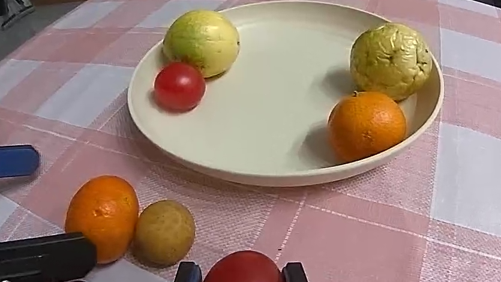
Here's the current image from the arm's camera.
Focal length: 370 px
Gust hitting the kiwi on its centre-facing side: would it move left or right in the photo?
left
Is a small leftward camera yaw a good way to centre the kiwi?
yes
